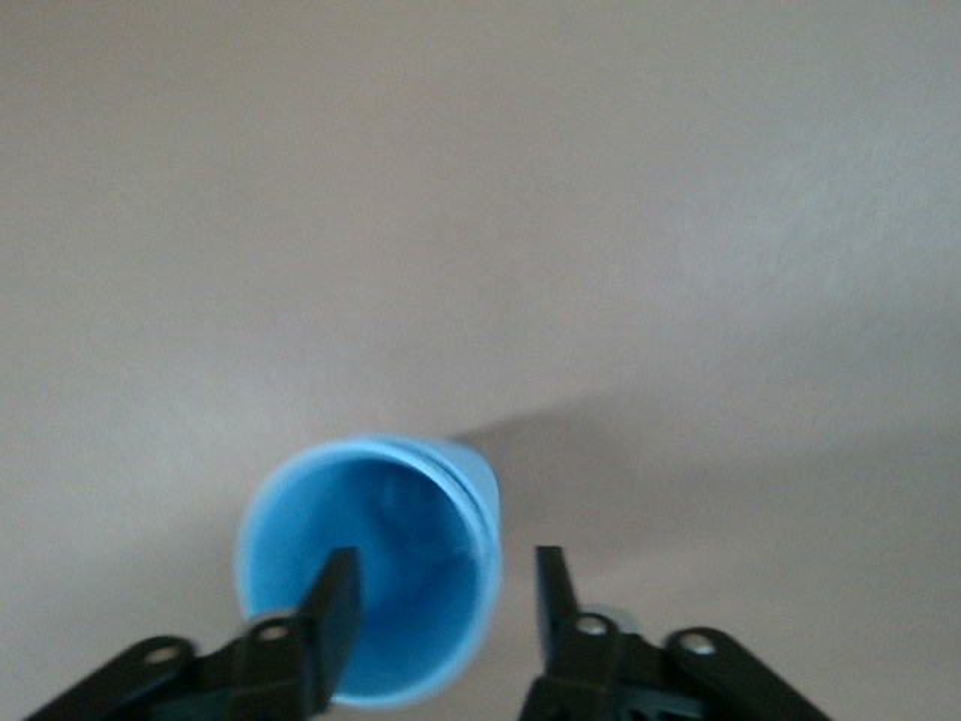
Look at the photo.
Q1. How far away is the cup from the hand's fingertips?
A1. 122 millimeters.

